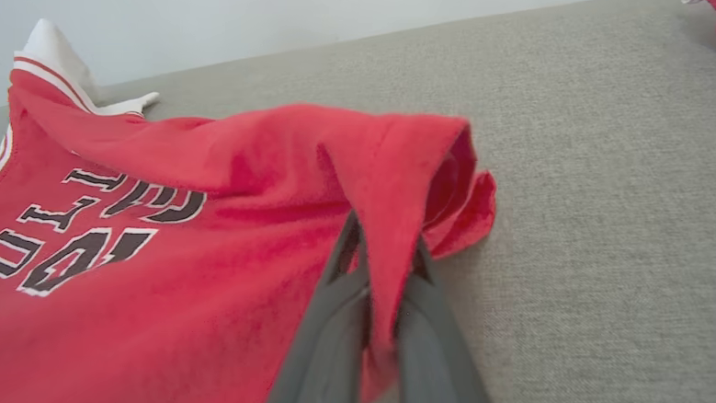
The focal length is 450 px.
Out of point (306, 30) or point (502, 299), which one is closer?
point (502, 299)

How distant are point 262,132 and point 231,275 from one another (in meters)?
0.062

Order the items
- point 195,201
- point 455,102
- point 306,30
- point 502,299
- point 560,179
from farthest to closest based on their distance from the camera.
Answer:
1. point 306,30
2. point 455,102
3. point 195,201
4. point 560,179
5. point 502,299

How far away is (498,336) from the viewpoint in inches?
6.01

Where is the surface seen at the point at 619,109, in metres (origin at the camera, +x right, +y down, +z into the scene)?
(0.136, -0.048, 0.222)

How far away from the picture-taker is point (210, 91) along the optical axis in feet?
1.243

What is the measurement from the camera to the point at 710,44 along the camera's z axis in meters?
0.249

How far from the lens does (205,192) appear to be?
22.3 cm

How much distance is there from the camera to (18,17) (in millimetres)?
667

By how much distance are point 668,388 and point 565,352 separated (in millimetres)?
31

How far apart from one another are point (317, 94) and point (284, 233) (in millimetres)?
163

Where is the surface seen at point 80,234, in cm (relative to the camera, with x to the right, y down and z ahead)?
(-14.4, 1.7, 24.2)

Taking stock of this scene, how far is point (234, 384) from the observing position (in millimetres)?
151

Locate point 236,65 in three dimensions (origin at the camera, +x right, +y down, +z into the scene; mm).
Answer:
(-112, -125, 424)

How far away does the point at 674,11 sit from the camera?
298 mm

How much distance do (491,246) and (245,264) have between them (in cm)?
9.9

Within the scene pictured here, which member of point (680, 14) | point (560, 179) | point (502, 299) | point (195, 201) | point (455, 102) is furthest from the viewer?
point (680, 14)

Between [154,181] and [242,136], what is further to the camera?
[154,181]

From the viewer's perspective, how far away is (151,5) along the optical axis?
2.025ft

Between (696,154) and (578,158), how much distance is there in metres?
0.050

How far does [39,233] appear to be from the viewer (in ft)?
0.836

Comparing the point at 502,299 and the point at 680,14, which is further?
the point at 680,14

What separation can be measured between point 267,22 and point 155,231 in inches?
17.90
